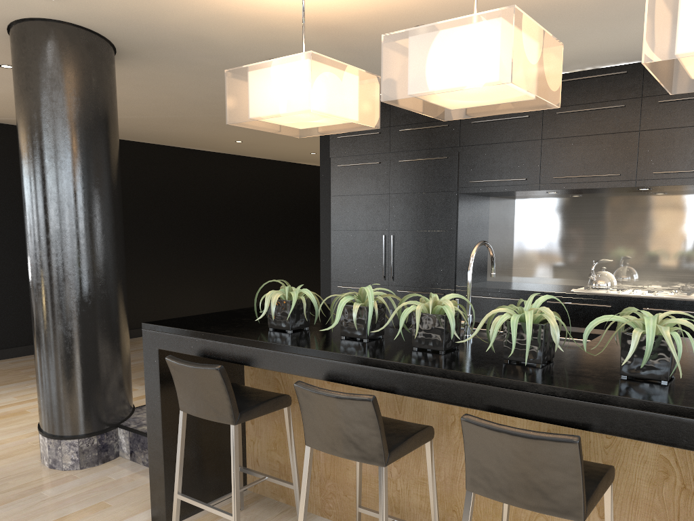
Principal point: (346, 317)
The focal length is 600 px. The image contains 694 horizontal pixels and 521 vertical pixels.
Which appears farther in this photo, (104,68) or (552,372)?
(104,68)

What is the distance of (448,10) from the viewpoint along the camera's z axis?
10.9 feet

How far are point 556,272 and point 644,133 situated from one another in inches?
59.3

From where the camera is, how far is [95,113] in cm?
373

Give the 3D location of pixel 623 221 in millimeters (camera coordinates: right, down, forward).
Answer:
(2372, -825, 5125)

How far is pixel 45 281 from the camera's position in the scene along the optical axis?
3688 millimetres

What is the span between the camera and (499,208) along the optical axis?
227 inches

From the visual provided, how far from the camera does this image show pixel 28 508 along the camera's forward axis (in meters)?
3.33

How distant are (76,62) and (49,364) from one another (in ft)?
6.09

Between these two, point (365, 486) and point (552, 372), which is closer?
point (552, 372)

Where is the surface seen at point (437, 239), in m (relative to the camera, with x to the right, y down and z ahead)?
(0.82, -0.71, 5.43)

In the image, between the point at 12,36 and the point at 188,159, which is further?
the point at 188,159

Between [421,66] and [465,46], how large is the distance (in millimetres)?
187

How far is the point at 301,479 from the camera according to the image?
3293 millimetres

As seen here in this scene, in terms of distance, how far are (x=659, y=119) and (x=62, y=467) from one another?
4.72m

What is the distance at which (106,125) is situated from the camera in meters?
3.84

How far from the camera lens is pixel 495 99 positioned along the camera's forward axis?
2487 mm

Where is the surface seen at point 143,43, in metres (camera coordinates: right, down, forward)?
(-1.33, -1.79, 3.90)

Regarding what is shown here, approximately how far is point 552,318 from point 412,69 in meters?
1.09

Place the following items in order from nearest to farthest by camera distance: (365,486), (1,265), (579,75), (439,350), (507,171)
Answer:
(439,350) → (365,486) → (579,75) → (507,171) → (1,265)

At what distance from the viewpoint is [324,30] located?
366 centimetres

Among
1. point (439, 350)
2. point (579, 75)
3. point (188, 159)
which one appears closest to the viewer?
point (439, 350)

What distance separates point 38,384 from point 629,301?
423 centimetres
